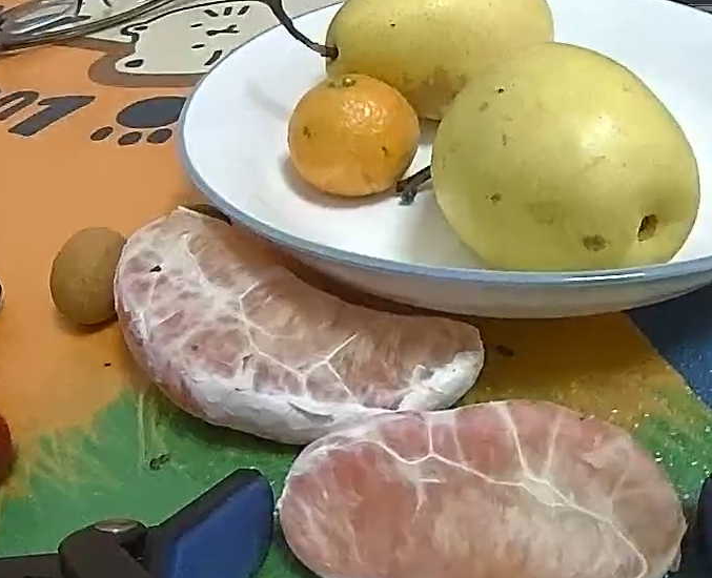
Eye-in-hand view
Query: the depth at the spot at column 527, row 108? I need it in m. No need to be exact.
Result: approx. 0.16 m
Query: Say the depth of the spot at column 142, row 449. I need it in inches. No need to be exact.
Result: approx. 7 in
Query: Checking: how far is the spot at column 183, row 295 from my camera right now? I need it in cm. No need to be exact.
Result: approx. 18 cm
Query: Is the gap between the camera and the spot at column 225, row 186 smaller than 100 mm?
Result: nope
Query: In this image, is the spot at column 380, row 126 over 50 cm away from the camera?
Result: nope
